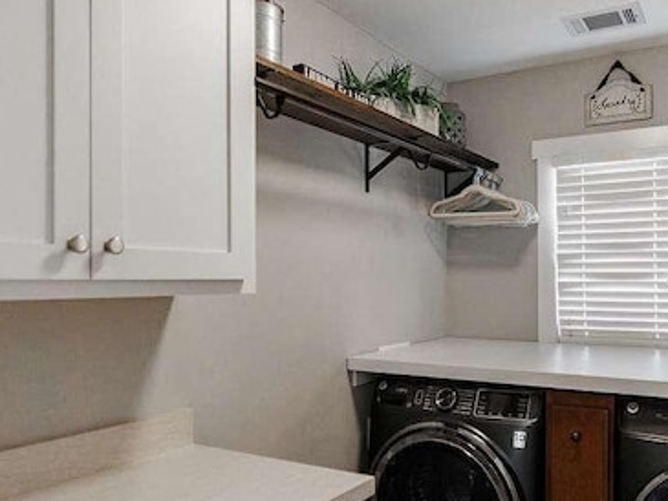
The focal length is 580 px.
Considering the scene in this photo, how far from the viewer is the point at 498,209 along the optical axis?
2.79 meters

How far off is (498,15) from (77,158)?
1.82 m

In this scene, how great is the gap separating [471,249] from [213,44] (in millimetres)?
1975

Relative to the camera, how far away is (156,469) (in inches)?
60.1

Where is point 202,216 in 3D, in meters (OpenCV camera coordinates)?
(-0.29, -0.07, 1.38)

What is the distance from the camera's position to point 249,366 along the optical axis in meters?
1.96

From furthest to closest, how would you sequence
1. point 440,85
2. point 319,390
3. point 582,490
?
1. point 440,85
2. point 319,390
3. point 582,490

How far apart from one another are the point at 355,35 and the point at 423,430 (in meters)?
1.65

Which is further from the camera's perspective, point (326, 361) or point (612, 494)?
point (326, 361)

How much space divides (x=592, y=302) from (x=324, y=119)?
159cm

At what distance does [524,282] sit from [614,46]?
1.22 metres

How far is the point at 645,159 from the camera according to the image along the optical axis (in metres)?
2.54

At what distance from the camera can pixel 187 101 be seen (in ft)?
4.47

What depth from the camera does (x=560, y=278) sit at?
9.11 feet

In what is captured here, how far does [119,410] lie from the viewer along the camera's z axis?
5.19 ft

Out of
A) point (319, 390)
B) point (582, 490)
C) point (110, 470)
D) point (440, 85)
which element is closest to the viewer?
point (110, 470)

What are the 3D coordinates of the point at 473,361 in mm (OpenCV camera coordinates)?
(557, 441, 2231)

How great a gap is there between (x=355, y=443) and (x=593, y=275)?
1.39 metres

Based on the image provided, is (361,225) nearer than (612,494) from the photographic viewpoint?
No

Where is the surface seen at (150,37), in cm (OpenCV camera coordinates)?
(-37, -44, 129)

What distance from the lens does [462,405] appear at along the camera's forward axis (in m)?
2.07

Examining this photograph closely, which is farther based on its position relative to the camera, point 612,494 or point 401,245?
point 401,245

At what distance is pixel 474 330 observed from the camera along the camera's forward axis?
3.03m
